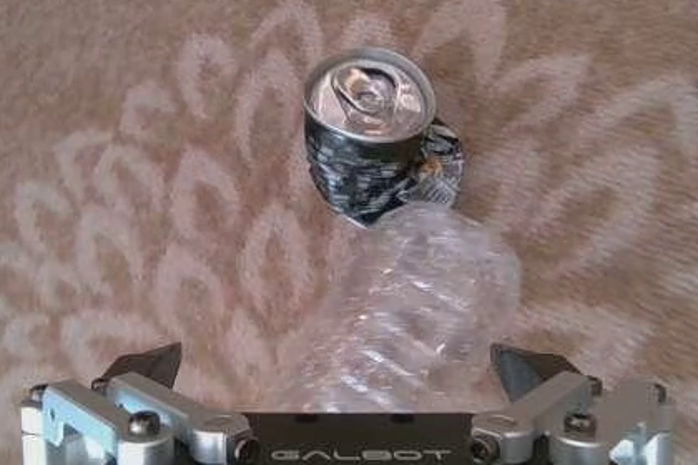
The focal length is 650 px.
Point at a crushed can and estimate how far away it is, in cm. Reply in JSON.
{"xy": [368, 133], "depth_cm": 26.3}
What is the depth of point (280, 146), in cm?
32.5
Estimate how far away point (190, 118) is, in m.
0.353
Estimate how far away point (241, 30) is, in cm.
35.9
